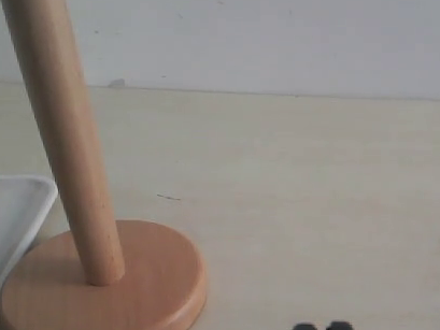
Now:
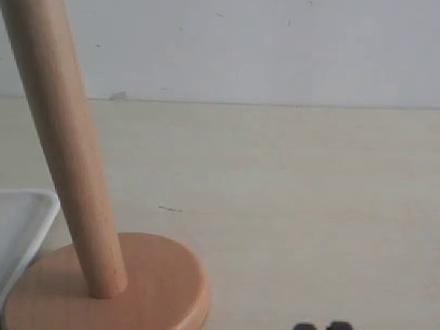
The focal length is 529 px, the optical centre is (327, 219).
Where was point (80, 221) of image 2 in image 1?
[77, 208]
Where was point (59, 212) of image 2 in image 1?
[57, 199]
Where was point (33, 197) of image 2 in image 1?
[31, 183]
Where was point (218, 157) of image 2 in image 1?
[218, 146]
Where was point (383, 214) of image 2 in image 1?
[383, 205]
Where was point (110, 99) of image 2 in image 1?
[109, 86]
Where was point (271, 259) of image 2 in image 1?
[270, 249]
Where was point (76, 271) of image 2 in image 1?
[74, 258]
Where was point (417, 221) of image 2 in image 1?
[417, 213]
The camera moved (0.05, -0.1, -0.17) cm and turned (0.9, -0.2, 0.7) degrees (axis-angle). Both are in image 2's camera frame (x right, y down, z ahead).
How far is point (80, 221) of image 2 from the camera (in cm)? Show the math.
Same point in image 1: (77, 208)
Lens distortion: small
Corrected for the turn = (77, 208) rotated by (-0.9, 0.2, -0.7) degrees = (79, 219)
Parallax in y = 219 − 221 = -2 px, too small to triangulate
Depth by eye ≈ 31.2 cm
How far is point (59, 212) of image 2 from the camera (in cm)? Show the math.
Same point in image 1: (57, 199)
Lens distortion: small
Corrected for the turn = (57, 199) rotated by (-0.9, 0.2, -0.7) degrees = (59, 211)
Parallax in y = 211 − 212 = -1 px, too small to triangulate
Depth by eye ≈ 45.4 cm
